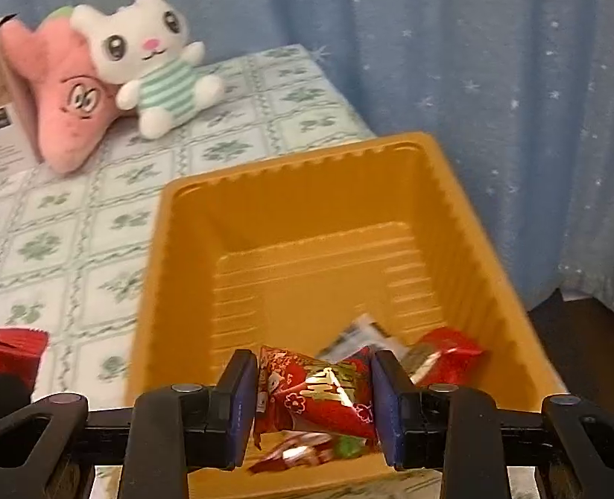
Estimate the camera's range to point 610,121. 0.956 m
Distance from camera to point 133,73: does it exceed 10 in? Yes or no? Yes
